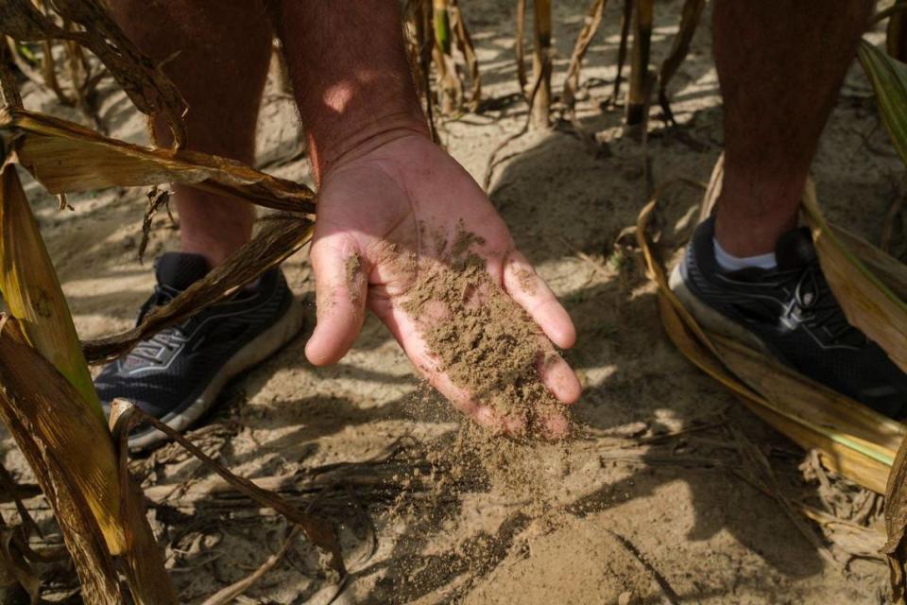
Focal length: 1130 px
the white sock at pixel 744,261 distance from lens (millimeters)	1240
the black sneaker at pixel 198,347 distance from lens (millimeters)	1244
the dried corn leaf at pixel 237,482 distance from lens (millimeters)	945
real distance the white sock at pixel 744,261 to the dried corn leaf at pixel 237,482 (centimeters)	61
